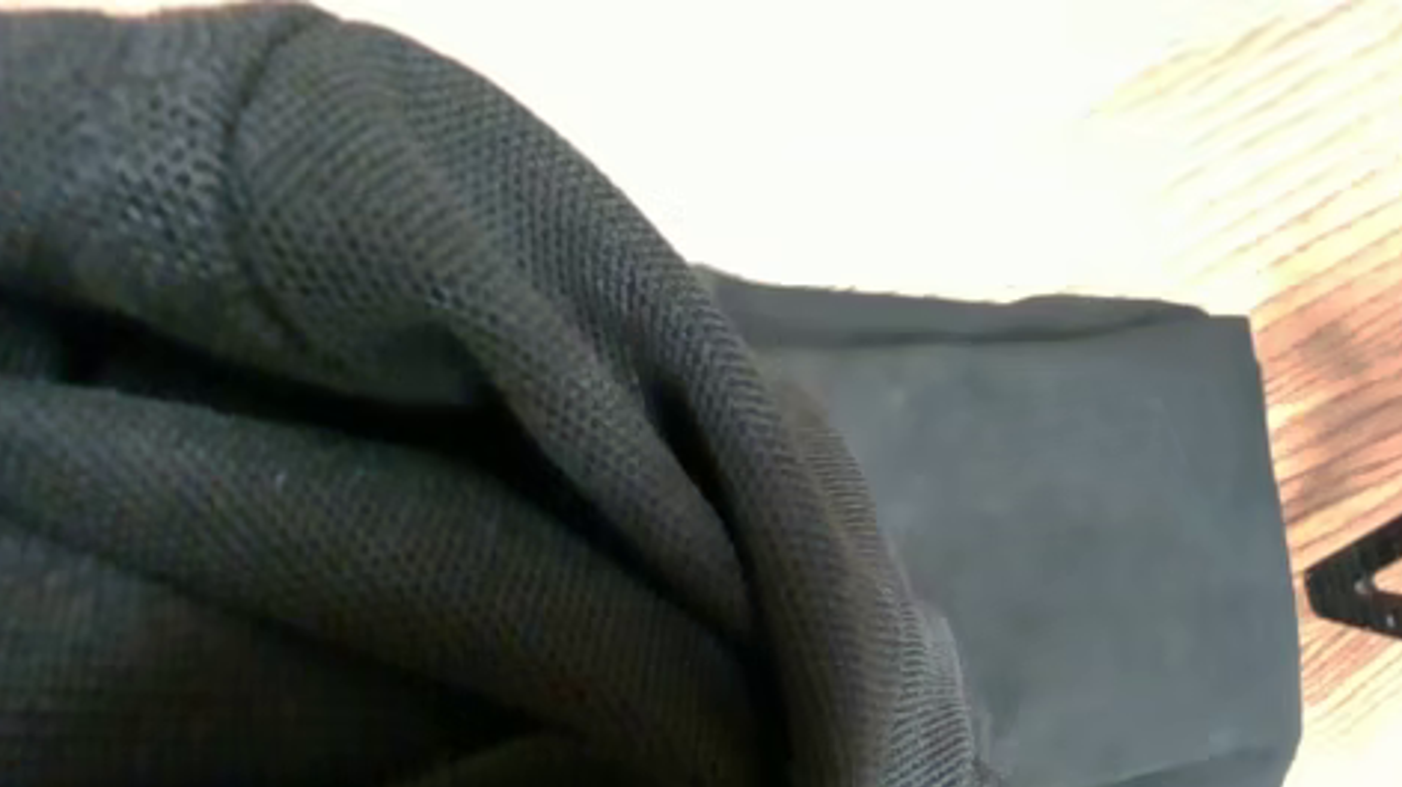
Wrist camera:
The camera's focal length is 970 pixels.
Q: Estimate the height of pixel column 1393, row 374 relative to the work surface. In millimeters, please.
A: 0 millimetres.
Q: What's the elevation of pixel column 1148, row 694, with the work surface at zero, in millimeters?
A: 17 millimetres.
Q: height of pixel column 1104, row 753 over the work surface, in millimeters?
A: 18 millimetres.
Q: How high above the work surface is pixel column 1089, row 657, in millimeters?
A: 17 millimetres.
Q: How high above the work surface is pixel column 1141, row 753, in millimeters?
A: 17 millimetres.
